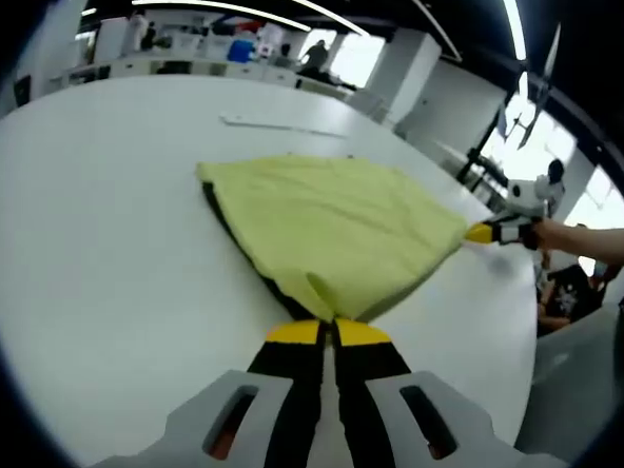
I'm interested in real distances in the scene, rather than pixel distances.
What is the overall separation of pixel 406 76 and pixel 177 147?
446.7 centimetres

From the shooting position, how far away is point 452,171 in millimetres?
1823

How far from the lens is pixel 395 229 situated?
22.8 cm

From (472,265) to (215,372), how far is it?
33.9 cm

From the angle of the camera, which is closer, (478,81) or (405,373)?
(405,373)

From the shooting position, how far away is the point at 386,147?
1.929 ft

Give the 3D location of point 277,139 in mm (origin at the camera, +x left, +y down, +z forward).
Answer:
(58, -154, 343)

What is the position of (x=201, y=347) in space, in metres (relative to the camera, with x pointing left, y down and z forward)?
(0.062, 0.063, 0.102)

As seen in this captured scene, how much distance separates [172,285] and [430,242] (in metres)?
0.260

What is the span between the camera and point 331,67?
4.695 meters

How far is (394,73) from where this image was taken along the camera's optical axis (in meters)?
3.282

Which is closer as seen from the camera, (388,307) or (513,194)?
(388,307)

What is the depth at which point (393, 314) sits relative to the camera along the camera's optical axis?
16.2 centimetres

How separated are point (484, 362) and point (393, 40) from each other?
16.919ft

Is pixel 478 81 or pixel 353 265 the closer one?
pixel 353 265

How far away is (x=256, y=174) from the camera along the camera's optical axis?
0.218 m

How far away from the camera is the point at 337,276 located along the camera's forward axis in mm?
144

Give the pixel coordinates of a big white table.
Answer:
(96, 241)
